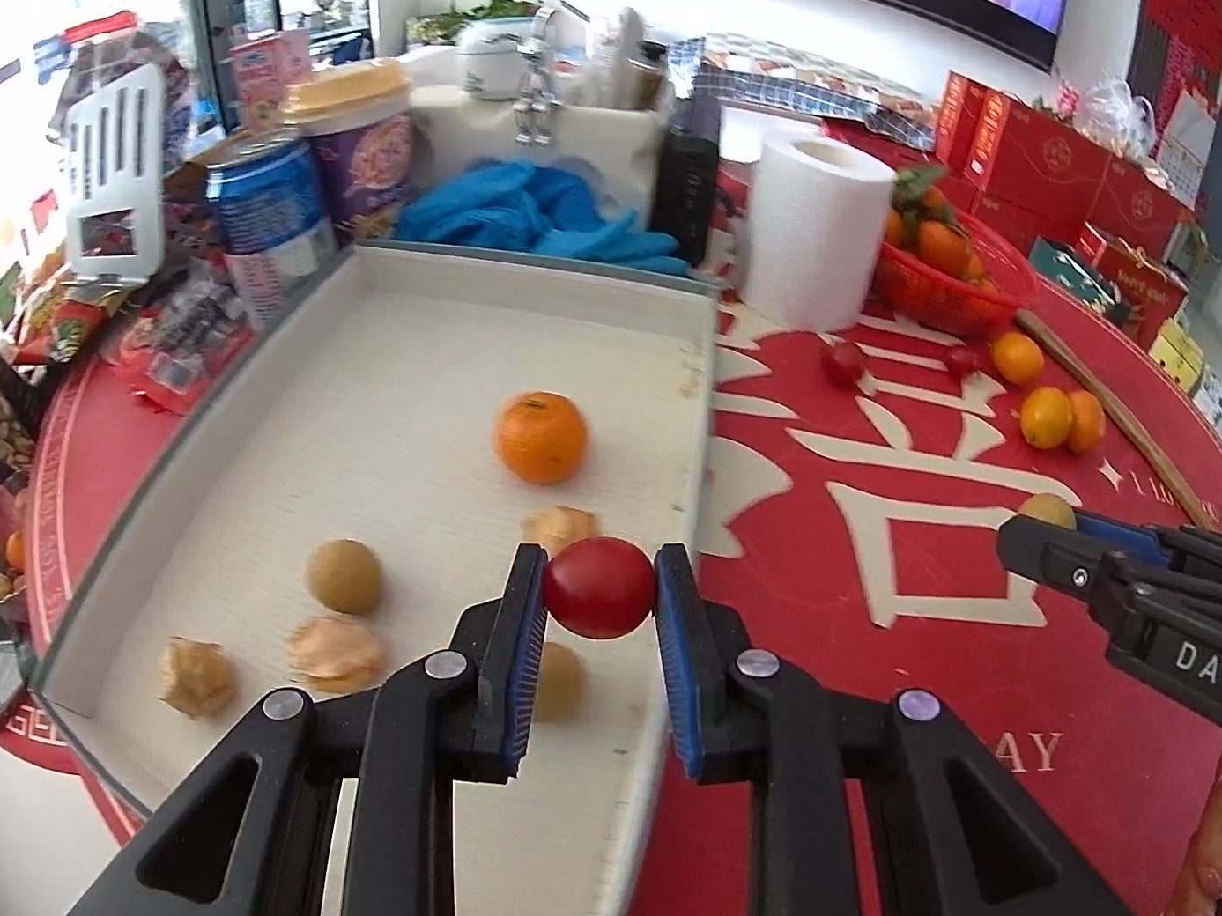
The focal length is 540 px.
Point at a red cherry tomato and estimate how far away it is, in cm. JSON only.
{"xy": [599, 586], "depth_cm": 10.4}
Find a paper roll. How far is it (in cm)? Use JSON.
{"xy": [819, 200], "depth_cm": 24.1}
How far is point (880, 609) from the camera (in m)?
0.179
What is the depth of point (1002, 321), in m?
0.285
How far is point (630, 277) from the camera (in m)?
0.264
